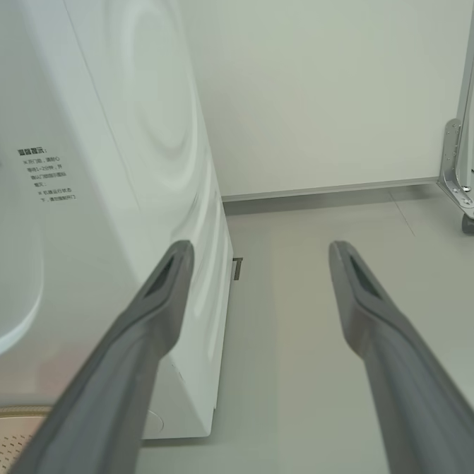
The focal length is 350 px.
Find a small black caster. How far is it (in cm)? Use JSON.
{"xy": [472, 225], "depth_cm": 72.0}
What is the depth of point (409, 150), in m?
0.793
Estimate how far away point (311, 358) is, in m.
0.558
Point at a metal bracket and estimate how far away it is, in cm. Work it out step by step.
Position in the image: (453, 188)
Edges: (444, 134), (467, 216)
Apparent size = √((467 - 444)² + (216 - 134)²) = 85 px
True size ≈ 19.5 cm
Depth = focal length × true size / apparent size = 350 × 19.5 / 85 = 80.3 cm
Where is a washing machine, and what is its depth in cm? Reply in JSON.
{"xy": [1, 135], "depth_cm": 22.2}
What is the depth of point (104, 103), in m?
0.261
